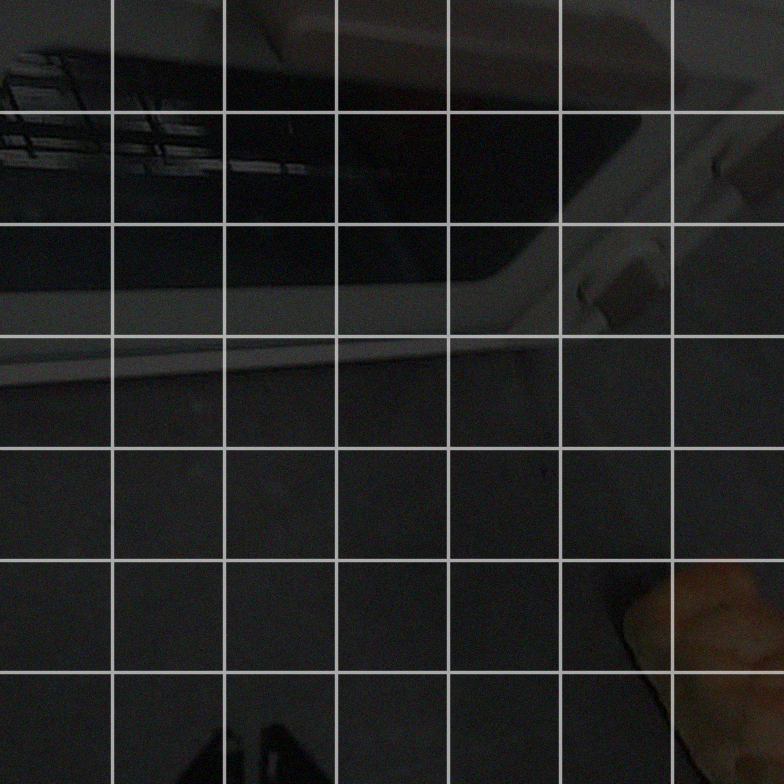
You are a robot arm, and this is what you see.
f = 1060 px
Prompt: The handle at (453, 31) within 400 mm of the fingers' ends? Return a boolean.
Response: true

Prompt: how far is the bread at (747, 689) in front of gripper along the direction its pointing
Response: about 246 mm

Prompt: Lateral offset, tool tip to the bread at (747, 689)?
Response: 190 mm right

